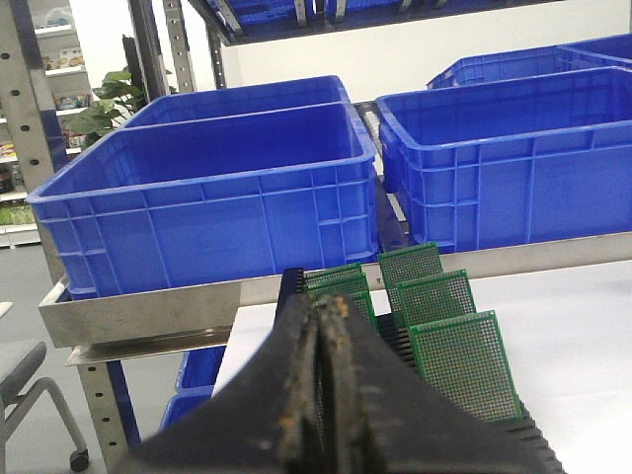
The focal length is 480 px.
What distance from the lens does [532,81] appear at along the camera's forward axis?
2.745ft

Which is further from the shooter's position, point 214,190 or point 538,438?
point 214,190

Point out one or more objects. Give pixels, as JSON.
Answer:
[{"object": "leafy plant", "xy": [104, 104]}]

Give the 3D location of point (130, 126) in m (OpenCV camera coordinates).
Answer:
(-0.346, -0.164, 0.905)

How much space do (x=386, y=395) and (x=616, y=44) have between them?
132.0 centimetres

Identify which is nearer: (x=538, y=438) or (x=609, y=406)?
(x=538, y=438)

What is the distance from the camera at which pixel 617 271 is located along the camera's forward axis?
59.2cm

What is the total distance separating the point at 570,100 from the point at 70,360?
894 millimetres

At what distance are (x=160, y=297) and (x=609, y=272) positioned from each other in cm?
56.0

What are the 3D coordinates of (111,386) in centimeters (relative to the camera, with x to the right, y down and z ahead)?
(-33.8, 28.2, 80.2)

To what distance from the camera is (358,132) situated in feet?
2.187

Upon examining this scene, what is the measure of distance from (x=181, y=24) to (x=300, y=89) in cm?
67.5

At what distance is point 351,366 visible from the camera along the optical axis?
0.085 meters

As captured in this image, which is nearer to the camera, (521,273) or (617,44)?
(521,273)

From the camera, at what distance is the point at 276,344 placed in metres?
0.095

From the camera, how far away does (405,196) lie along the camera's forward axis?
2.275ft

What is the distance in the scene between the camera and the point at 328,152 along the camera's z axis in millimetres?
870

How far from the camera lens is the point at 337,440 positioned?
0.086m
